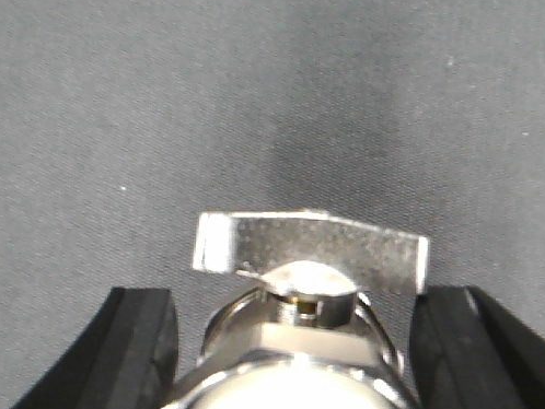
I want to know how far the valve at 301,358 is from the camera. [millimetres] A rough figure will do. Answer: 89 mm
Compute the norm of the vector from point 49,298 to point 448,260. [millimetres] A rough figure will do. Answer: 198 mm
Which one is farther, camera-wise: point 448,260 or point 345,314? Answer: point 448,260
